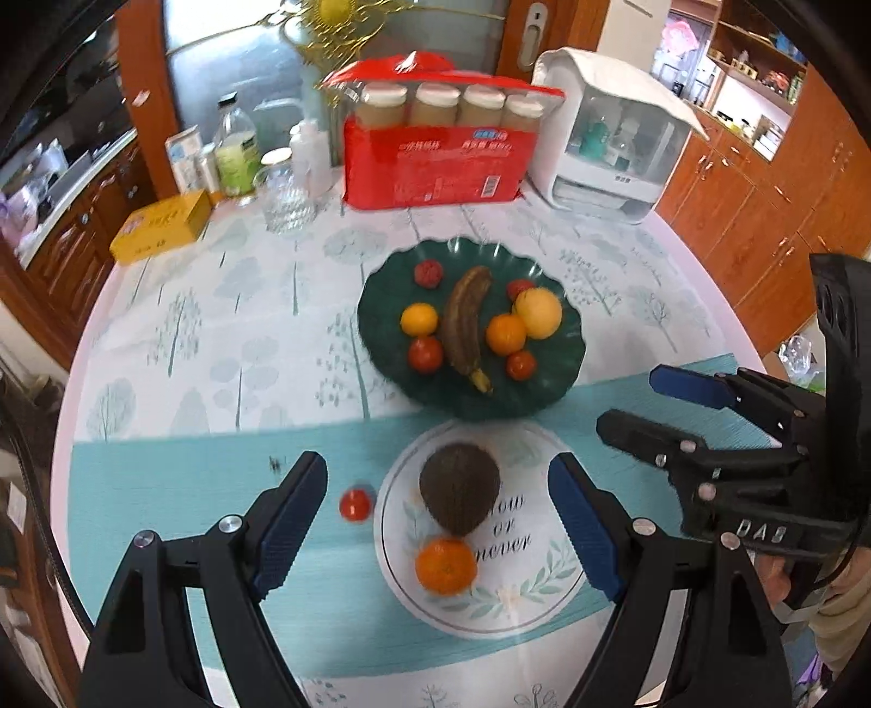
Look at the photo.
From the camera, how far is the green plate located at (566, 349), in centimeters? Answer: The depth is 33.9 cm.
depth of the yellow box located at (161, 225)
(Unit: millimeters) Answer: 355 mm or so.
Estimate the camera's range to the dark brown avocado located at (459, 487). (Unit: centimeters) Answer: Roughly 22.3 cm from the viewpoint.
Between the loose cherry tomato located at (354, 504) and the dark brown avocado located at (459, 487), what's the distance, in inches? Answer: The distance is about 3.2 in.
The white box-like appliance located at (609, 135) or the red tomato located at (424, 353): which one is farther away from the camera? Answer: The white box-like appliance, by depth.
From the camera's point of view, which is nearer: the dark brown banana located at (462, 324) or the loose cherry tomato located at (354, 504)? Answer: Should be the loose cherry tomato.
